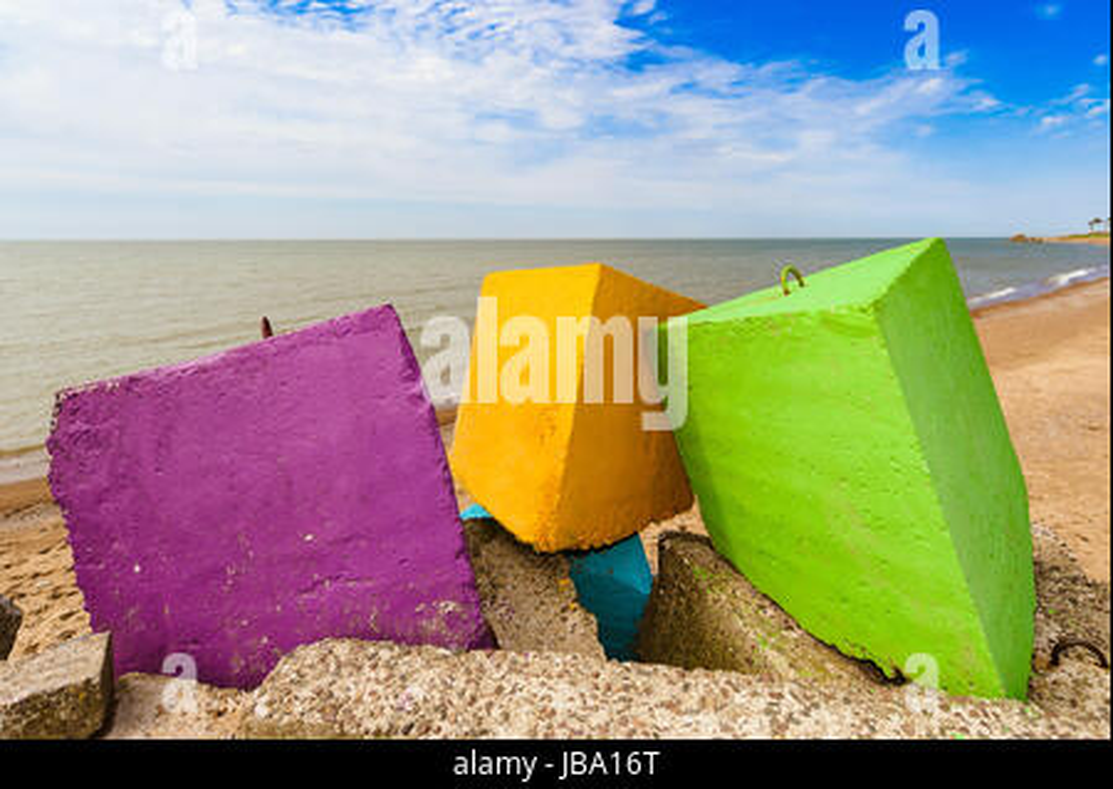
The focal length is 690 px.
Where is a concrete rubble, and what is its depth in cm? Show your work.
Location: (728, 622)
Edges: (654, 584), (876, 678)
Size in pixels = sqrt((876 - 654)^2 + (678 - 584)^2) = 241 px
Physical size ≈ 72.4 cm
Depth = focal length * physical size / size in pixels = 690 * 72.4 / 241 = 207.3 cm
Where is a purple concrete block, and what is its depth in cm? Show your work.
Location: (265, 505)
Edges: (63, 505), (453, 495)
Size in pixels = sqrt((453 - 63)^2 + (505 - 495)^2) = 390 px
Physical size ≈ 94.9 cm
Depth = focal length * physical size / size in pixels = 690 * 94.9 / 390 = 167.9 cm
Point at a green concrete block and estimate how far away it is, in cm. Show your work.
Location: (866, 468)
Edges: (767, 290), (990, 696)
Size in pixels = sqrt((990 - 767)^2 + (696 - 290)^2) = 463 px
Physical size ≈ 109.9 cm
Depth = focal length * physical size / size in pixels = 690 * 109.9 / 463 = 163.8 cm
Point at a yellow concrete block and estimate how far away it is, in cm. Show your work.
Location: (565, 409)
Edges: (557, 268), (577, 547)
Size in pixels = sqrt((577 - 557)^2 + (547 - 268)^2) = 280 px
Physical size ≈ 94.0 cm
Depth = focal length * physical size / size in pixels = 690 * 94.0 / 280 = 231.6 cm
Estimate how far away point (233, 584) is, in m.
1.67
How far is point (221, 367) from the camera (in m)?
1.66
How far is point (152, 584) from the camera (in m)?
1.68
